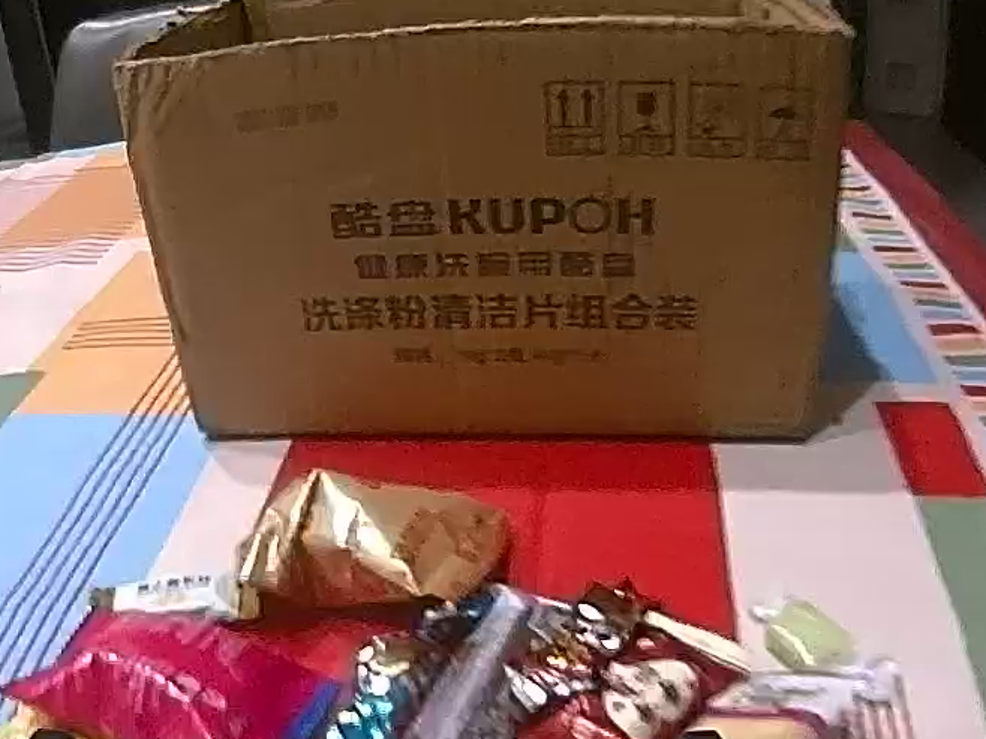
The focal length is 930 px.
If the items were numbered upward starting from the bottom of the picture, which of the gold packet at (369, 540) or the pink packet at (180, 690) gets the smaller number? the pink packet
Measuring distance in pixels from the image's bottom edge, which of the gold packet at (369, 540) or the pink packet at (180, 690) is farther? the gold packet
Where would you grab the red packet at (642, 690), its left or right side, to pull it in toward the middle of the image? left
As the camera sees it, on which side, right or left, is the gold packet at (369, 540) free to be touched without a sideways swipe also catching the red packet at (642, 690)? left
If the ratio of the length of the gold packet at (369, 540) to the length of the open brown cardboard box at (496, 234) were reported as greater than 1, would that be an error? yes
